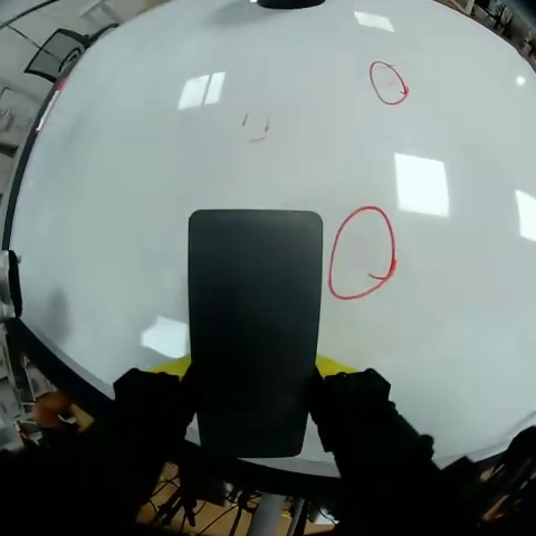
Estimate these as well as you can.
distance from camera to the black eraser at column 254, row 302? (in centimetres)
Approximately 8.2 cm.

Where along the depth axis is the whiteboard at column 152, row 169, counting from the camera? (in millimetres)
Approximately 158 mm.

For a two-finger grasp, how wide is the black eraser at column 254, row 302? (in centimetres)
Approximately 4.8 cm.

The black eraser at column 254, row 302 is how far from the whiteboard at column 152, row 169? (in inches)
Approximately 5.4 in.

